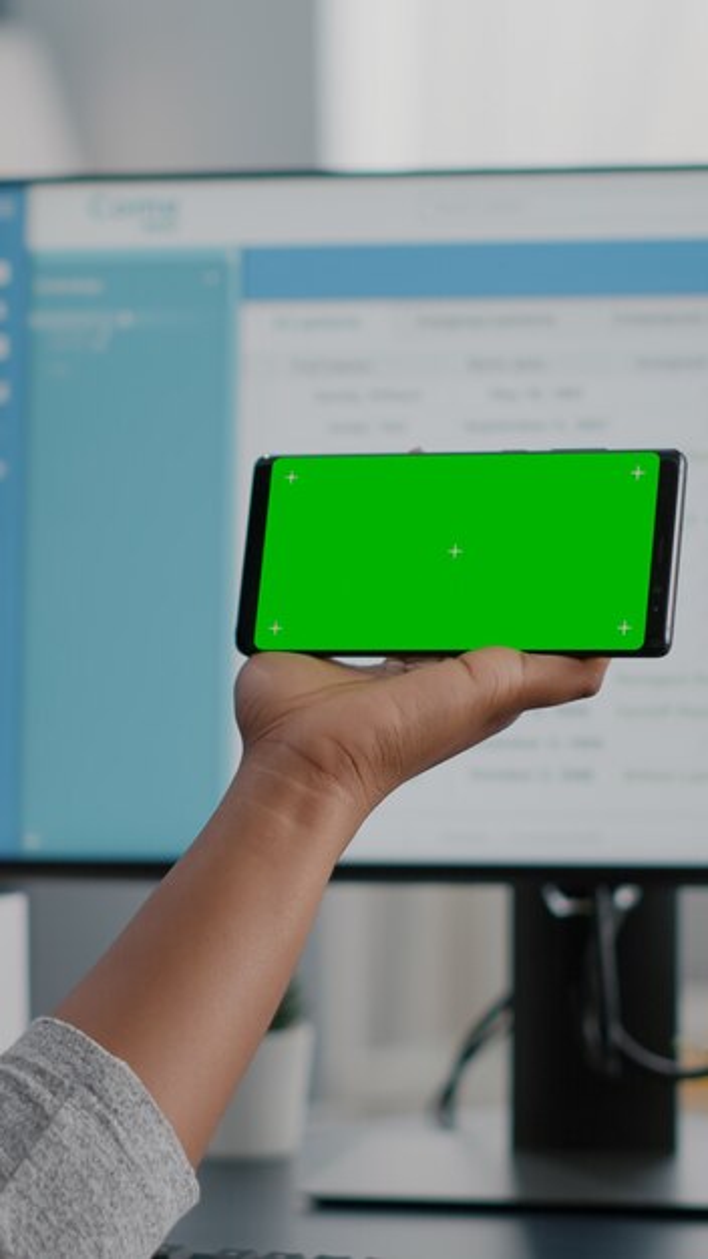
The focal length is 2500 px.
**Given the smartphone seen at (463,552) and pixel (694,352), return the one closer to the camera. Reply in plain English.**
Looks like the smartphone seen at (463,552).

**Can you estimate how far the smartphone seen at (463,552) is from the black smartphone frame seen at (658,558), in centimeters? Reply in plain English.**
About 7.4 centimeters apart.

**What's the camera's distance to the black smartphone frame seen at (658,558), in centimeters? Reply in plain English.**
I'd say 91.1 centimeters.

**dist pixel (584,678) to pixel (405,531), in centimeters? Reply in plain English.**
Somewhere around 9.4 centimeters.

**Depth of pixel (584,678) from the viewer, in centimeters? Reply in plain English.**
Pixel (584,678) sits about 90.0 centimeters away.

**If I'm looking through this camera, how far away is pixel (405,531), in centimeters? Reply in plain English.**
The camera is 94.3 centimeters from pixel (405,531).

